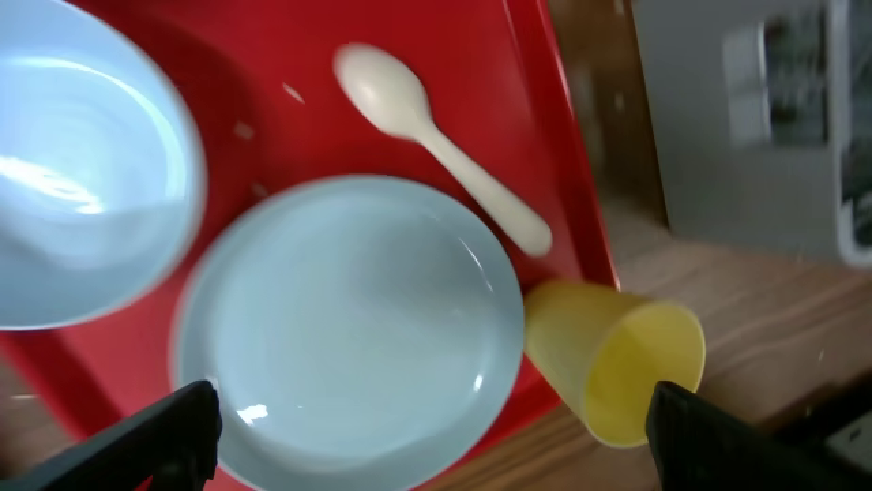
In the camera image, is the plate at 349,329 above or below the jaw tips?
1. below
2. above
2. above
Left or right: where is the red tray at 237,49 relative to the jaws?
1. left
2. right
1. left
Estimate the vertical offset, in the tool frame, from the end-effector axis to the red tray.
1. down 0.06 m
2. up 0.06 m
2. up 0.06 m
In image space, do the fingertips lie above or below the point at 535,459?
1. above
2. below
1. above
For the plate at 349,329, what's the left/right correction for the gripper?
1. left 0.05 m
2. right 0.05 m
1. left 0.05 m
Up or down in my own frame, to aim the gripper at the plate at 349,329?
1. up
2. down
2. down
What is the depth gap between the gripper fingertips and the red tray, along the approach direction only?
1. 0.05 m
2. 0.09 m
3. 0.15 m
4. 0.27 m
3. 0.15 m
